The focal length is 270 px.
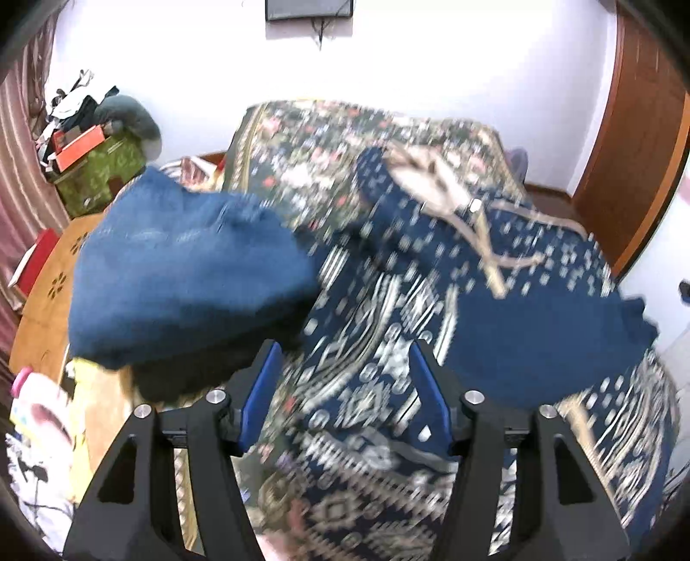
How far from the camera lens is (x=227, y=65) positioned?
896mm

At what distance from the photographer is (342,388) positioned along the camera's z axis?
0.202 meters

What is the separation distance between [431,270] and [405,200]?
121 millimetres

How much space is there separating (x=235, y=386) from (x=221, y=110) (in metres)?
1.495

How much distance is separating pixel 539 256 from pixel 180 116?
64.22 inches

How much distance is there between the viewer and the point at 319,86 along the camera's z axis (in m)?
1.076

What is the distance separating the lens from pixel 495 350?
21.6 centimetres

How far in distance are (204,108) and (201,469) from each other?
155.4cm

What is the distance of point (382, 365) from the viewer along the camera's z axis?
22.1 centimetres

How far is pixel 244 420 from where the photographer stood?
0.220 feet

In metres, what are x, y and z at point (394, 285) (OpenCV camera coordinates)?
(0.048, 0.006, 0.260)

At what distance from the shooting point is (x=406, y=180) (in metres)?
0.363

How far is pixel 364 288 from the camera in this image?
237mm

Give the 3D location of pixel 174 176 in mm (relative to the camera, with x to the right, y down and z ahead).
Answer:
(-574, -344, 707)

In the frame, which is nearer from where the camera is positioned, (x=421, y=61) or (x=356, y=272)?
(x=356, y=272)

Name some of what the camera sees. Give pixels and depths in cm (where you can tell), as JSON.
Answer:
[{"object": "wooden side table", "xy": [48, 294]}, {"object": "navy hooded garment", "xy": [475, 302], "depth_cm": 25.5}]

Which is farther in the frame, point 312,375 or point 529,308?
point 529,308

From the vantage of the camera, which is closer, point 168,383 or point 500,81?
point 168,383
